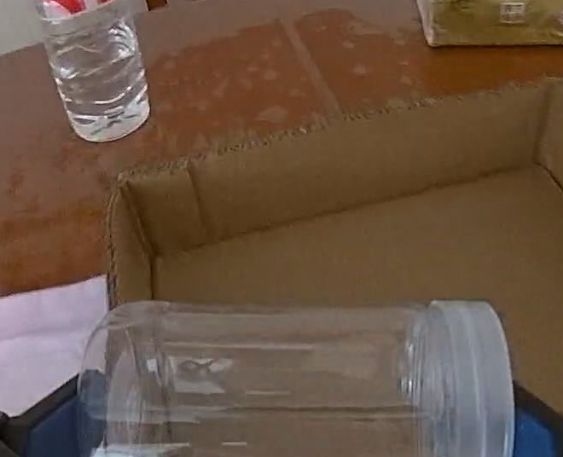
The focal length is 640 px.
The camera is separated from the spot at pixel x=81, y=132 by 43 centimeters.
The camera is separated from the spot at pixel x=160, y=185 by 31 centimeters.
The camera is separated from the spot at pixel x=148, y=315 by 13 centimeters.
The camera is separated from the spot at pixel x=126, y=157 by 43 centimeters.
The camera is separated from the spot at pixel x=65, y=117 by 47 centimeters.
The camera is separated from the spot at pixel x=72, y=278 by 36 centimeters.
